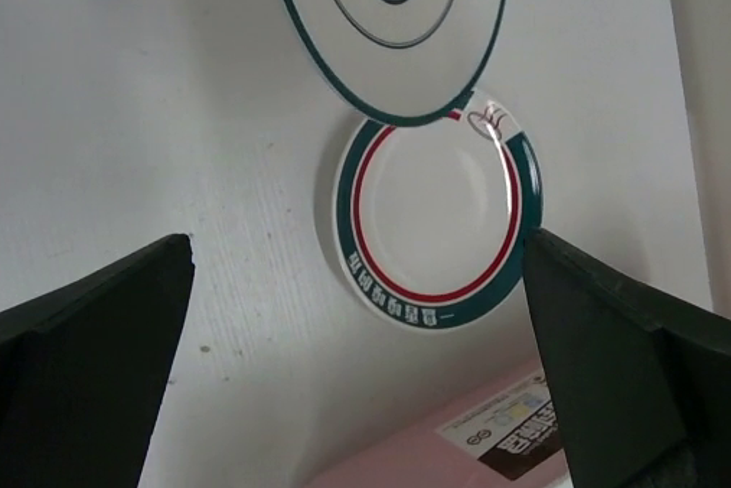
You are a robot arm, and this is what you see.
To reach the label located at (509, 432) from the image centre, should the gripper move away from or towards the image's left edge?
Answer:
away from
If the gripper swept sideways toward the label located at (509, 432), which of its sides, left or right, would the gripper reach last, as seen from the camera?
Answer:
right
